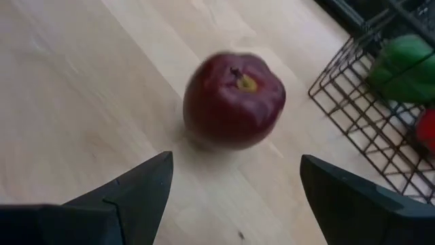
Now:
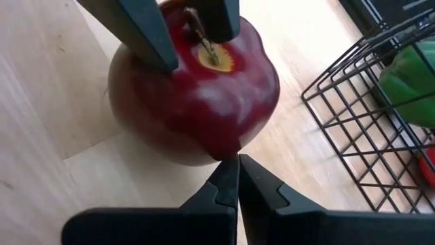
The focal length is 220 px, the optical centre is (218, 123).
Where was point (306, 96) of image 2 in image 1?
[311, 93]
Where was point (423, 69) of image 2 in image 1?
[399, 59]
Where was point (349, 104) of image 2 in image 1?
[348, 94]
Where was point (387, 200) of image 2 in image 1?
[390, 164]
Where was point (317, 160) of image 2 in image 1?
[329, 140]
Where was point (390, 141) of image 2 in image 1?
[387, 118]
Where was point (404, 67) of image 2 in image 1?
[386, 59]
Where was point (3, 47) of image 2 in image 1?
[111, 89]
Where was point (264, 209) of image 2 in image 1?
on the gripper
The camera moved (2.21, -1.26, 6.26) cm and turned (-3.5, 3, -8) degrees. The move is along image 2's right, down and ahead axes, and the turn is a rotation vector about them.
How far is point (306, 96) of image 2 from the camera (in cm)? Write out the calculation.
Match in image 1: (311, 93)
Lens distortion: small
Corrected for the turn = (311, 93) rotated by (3.5, -3, 8) degrees = (303, 92)
Parallax in y = 92 - 96 = -4 px, too small to triangulate
Estimated depth: about 20.6 cm
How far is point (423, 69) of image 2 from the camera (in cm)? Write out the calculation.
Match in image 1: (399, 59)
Lens distortion: small
Corrected for the turn = (399, 59) rotated by (3.5, -3, 8) degrees = (391, 72)
Parallax in x = 391 - 423 = -32 px
Pixels from centre = 391 - 218 = 173 px
Depth = (focal length * move right - pixels from centre * move ahead) / parallax = (220 * 2.21 - 173 * 6.26) / (-32) = (486.2 - 1082.98) / (-32) = -596.78 / (-32) = 18.6 cm
